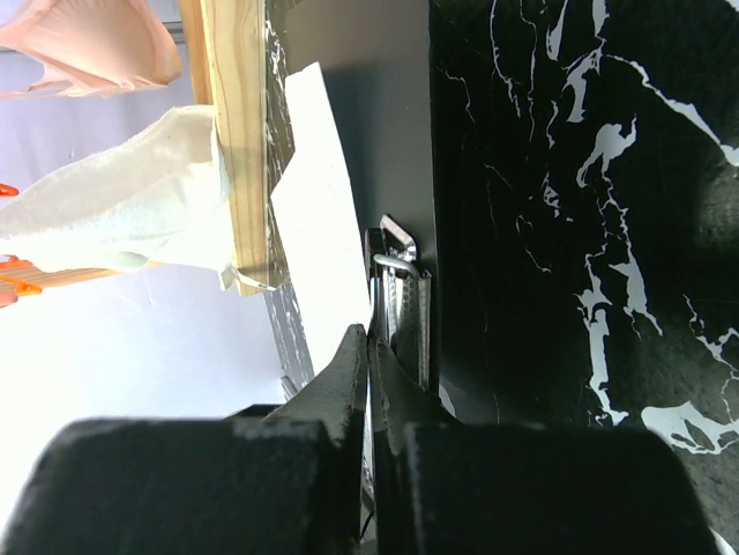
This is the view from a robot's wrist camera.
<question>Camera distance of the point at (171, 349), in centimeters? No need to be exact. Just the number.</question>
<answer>91</answer>
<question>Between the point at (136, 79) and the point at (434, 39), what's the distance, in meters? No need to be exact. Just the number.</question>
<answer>0.55</answer>
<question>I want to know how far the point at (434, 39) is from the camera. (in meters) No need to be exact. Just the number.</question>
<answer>0.18</answer>
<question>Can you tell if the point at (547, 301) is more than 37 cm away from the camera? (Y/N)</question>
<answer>N.</answer>
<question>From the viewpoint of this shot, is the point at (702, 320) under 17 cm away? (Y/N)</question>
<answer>Y.</answer>
